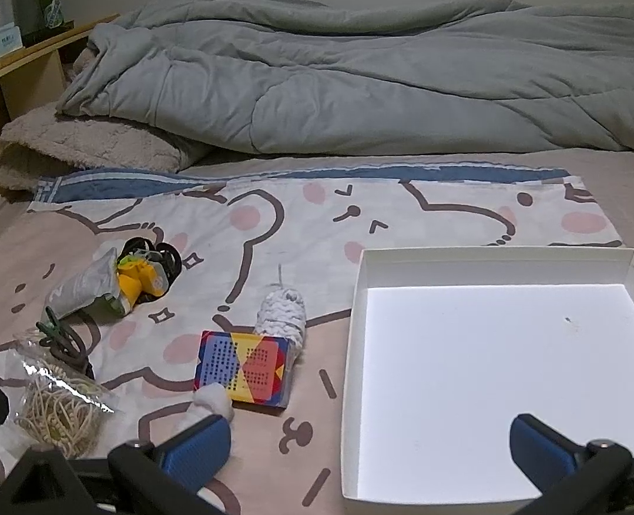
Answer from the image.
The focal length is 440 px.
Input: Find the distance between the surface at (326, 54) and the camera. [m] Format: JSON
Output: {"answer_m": 0.850}
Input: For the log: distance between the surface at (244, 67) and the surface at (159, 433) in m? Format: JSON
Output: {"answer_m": 0.724}
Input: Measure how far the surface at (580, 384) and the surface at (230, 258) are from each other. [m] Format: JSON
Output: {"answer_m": 0.430}
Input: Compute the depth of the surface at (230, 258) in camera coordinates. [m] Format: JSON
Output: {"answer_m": 0.557}
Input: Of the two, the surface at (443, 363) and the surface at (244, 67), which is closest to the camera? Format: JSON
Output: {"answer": "surface at (443, 363)"}
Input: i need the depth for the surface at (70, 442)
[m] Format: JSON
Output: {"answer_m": 0.323}
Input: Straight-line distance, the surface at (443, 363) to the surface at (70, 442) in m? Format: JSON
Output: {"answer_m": 0.351}
